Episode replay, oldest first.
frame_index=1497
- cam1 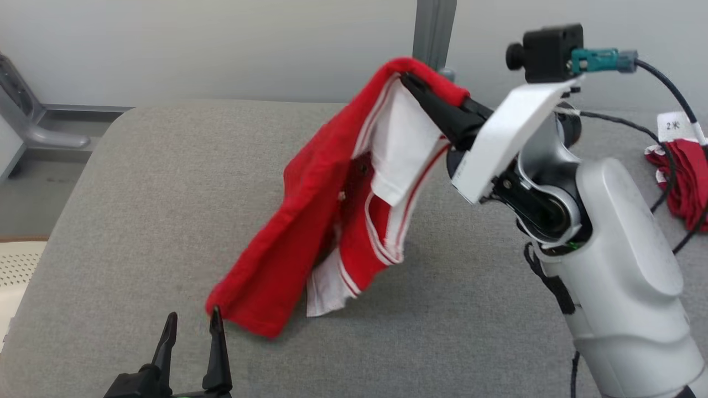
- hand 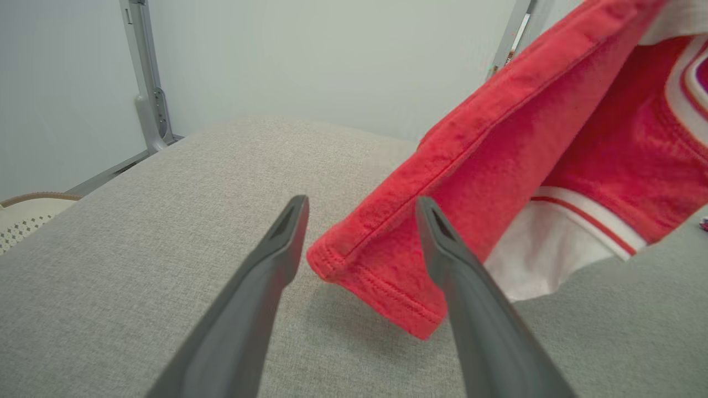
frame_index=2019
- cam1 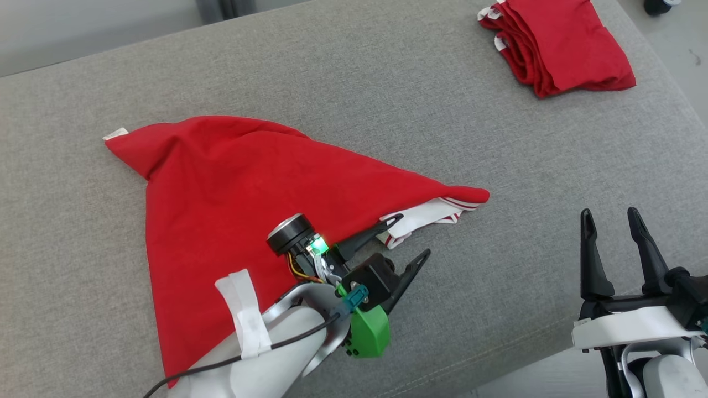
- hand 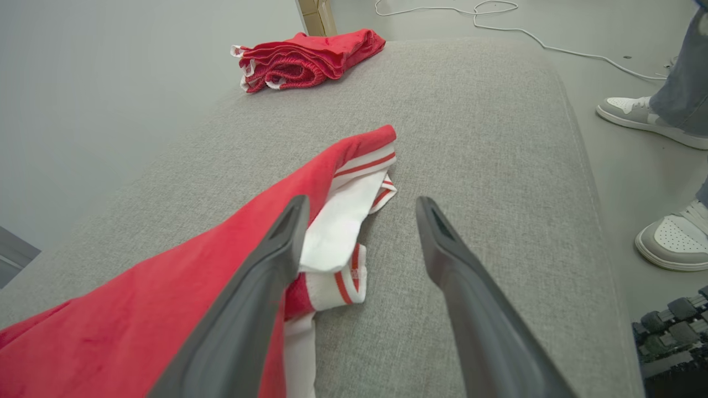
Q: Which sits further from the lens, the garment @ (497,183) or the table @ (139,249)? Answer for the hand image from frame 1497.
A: the table
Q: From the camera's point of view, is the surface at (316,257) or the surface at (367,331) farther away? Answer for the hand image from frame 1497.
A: the surface at (367,331)
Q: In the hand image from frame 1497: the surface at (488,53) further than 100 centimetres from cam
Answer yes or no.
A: no
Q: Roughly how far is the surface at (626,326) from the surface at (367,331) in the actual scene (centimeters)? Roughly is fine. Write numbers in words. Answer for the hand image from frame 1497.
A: twenty-three centimetres
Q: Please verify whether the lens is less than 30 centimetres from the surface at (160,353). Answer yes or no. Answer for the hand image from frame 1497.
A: yes
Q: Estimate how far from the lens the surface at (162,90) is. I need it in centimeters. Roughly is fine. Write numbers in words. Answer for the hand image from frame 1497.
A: eighty-six centimetres
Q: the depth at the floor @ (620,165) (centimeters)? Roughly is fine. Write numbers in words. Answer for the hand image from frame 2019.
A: sixty centimetres
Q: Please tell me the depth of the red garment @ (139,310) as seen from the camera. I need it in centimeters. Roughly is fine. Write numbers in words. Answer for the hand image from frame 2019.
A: thirteen centimetres
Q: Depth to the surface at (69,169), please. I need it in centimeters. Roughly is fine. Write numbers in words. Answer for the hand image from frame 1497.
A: sixty-two centimetres
